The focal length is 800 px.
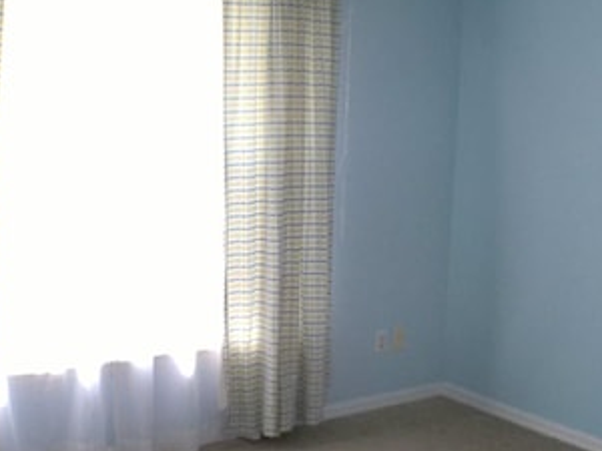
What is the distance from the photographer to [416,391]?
4384mm

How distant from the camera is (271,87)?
3451mm

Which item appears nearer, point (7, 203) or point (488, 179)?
point (7, 203)

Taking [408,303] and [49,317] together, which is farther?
[408,303]

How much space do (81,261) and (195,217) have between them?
54cm

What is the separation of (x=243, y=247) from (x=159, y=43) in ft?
3.08

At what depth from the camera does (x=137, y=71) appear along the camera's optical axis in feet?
10.4

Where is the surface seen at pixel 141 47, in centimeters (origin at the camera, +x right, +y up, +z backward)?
(-65, 72, -317)

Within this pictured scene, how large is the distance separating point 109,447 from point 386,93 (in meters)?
2.14

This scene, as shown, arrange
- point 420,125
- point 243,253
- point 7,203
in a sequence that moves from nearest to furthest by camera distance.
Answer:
point 7,203 < point 243,253 < point 420,125

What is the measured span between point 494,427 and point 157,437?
1.68 m

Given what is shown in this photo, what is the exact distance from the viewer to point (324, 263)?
3714 mm

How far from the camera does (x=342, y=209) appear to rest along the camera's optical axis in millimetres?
3939

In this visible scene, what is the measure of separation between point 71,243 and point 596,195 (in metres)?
2.35

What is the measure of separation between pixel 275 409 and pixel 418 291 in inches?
43.5

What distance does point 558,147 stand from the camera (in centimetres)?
388

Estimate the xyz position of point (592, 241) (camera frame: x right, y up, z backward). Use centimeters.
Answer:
(133, -7, -377)

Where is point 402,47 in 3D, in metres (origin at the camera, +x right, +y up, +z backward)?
(0.50, 0.90, -4.04)

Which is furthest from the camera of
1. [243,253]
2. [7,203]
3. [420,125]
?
[420,125]

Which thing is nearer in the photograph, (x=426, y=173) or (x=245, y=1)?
(x=245, y=1)

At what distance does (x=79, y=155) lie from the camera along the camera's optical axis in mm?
3068

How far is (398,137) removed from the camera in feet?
13.4

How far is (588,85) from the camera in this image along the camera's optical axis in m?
3.74
